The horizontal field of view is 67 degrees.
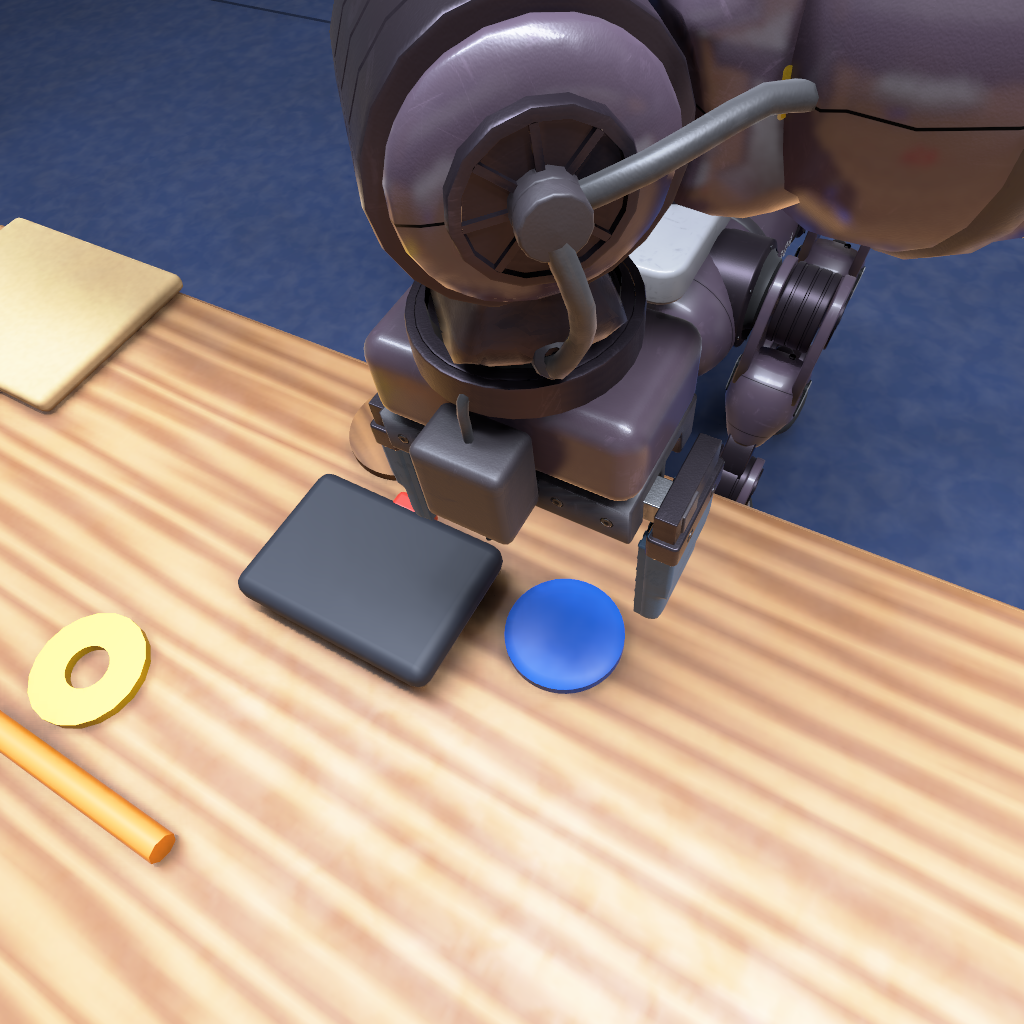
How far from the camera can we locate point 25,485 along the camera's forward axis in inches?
20.70

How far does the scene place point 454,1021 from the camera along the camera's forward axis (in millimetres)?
334

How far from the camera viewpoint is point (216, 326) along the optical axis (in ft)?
1.95

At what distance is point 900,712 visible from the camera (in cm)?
38.7

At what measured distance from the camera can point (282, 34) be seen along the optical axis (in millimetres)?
2441

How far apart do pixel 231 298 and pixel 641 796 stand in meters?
1.68

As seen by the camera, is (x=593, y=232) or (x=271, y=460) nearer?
(x=593, y=232)

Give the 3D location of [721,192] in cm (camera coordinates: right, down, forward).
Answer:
(4.8, -7.3, 17.5)

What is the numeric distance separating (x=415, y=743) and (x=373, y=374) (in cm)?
22.8

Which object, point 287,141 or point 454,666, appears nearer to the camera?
point 454,666

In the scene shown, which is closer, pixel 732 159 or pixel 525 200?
pixel 525 200

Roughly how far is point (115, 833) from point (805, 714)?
1.146 feet

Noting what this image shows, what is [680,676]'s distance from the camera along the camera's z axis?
40.9 cm

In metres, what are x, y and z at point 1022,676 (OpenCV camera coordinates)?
(0.260, 0.084, 0.391)

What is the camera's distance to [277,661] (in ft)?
1.43

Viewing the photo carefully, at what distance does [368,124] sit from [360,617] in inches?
11.95

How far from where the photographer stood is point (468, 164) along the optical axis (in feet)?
0.46

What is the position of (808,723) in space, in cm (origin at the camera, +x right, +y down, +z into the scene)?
(15.0, 10.7, 38.9)

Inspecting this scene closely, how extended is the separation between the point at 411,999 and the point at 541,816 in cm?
9.6

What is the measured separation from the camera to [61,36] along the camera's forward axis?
2585 mm

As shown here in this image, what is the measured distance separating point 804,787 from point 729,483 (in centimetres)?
67.2

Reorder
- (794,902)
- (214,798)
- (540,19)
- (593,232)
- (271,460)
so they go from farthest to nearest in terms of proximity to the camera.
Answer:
(271,460), (214,798), (794,902), (593,232), (540,19)

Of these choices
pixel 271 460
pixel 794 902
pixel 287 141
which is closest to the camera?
pixel 794 902
